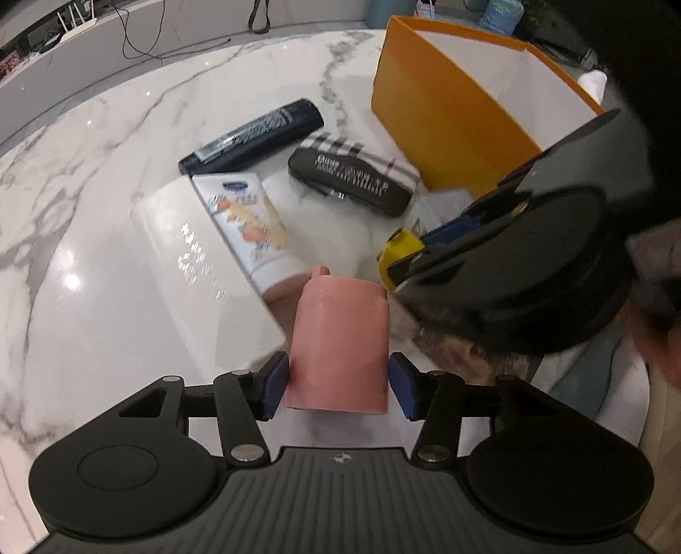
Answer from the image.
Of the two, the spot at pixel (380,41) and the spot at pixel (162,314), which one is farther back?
spot at pixel (380,41)
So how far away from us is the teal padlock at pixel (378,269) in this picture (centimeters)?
teal padlock not found
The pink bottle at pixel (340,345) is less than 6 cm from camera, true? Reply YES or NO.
NO
